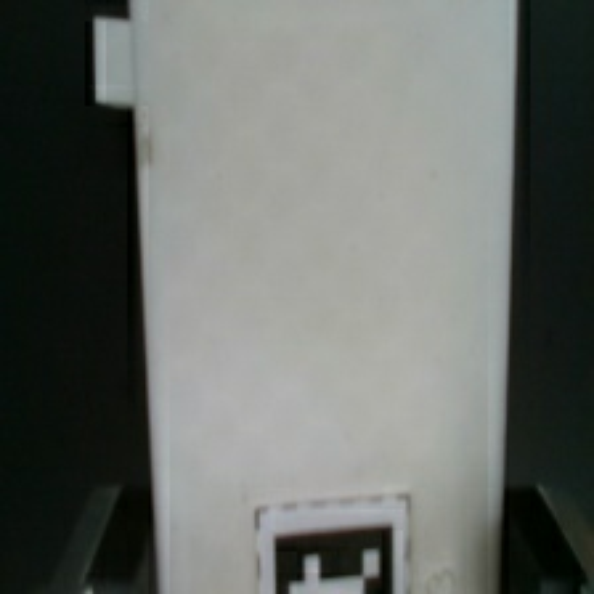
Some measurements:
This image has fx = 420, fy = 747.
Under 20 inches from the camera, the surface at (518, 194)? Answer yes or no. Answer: Yes
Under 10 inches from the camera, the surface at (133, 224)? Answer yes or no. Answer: Yes
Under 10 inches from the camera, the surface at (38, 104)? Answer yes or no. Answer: Yes
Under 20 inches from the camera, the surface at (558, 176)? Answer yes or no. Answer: Yes
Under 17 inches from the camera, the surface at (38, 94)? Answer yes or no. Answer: Yes
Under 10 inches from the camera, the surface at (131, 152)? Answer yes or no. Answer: Yes
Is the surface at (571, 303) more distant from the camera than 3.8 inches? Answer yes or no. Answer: Yes
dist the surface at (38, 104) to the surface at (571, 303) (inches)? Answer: About 11 inches
